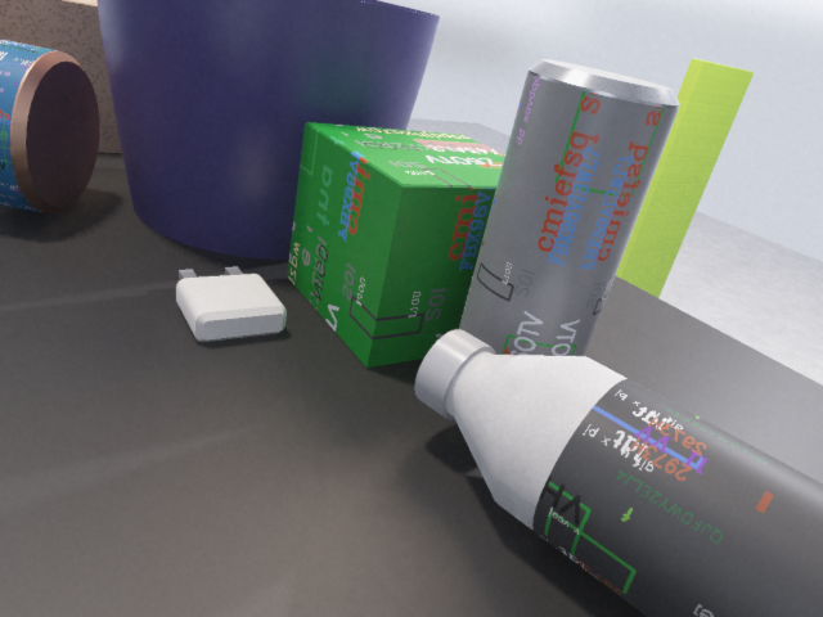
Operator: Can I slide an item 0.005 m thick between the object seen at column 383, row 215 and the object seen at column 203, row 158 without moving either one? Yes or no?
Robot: Yes
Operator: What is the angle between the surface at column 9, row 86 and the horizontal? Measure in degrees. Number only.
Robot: 49
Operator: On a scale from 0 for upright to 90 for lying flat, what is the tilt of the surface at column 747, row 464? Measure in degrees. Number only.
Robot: 84
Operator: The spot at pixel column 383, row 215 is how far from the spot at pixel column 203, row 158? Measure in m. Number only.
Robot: 0.121
